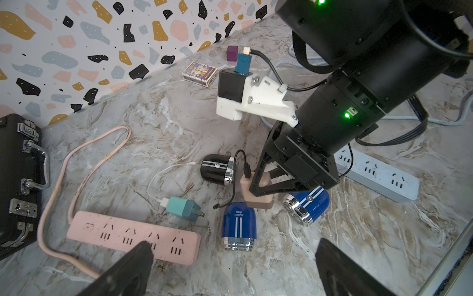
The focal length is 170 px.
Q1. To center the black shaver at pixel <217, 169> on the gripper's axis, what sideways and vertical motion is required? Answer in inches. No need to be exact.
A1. left by 1 inch and down by 3 inches

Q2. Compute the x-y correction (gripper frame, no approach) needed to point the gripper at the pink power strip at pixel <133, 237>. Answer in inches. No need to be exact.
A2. left by 6 inches and down by 6 inches

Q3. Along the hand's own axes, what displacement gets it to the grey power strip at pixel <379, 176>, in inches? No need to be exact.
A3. right by 10 inches, down by 3 inches and forward by 7 inches

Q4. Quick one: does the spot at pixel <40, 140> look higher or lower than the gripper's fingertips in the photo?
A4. higher

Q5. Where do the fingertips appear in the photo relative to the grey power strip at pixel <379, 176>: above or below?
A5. below

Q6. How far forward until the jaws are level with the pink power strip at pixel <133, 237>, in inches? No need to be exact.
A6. 5 inches

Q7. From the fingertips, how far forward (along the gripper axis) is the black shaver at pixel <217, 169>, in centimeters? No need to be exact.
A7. 20 centimeters

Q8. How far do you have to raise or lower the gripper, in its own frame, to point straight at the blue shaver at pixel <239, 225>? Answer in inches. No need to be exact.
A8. down by 5 inches

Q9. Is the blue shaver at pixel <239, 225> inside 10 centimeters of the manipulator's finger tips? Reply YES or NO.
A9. NO

